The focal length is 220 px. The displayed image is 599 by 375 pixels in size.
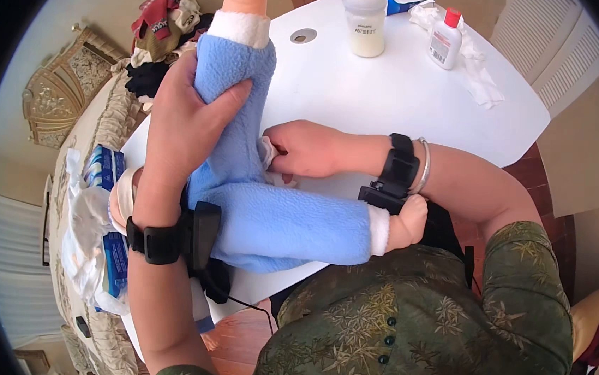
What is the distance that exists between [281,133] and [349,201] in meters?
0.107

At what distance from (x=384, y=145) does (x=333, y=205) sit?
0.084 m

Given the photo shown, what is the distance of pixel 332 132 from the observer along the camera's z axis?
225 millimetres

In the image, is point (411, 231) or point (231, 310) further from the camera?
point (231, 310)

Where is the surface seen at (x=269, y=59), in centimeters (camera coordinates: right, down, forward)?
(-2.6, -10.7, 15.9)

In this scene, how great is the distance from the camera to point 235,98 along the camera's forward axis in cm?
16.1

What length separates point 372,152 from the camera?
0.706 feet

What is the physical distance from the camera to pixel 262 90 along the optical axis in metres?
0.195

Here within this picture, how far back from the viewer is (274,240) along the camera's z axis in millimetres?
204

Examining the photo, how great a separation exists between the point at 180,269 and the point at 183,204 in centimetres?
7.9

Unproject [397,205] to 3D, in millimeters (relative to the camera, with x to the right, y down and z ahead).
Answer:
(105, 19, 219)

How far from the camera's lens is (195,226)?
0.185 meters

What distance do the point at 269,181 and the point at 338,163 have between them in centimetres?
9.6

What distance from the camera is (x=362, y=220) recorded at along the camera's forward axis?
0.194 metres

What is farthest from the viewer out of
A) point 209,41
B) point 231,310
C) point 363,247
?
point 231,310

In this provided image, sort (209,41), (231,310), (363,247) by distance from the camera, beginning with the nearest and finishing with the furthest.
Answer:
(209,41) → (363,247) → (231,310)

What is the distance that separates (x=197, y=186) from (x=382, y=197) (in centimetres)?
21.0

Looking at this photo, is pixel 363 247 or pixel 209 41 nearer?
pixel 209 41

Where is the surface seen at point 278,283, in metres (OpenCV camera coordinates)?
(-0.031, 0.136, 0.291)

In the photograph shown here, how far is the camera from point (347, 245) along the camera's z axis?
0.625 feet

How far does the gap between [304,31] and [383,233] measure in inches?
17.67

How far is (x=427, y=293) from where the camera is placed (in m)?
0.184
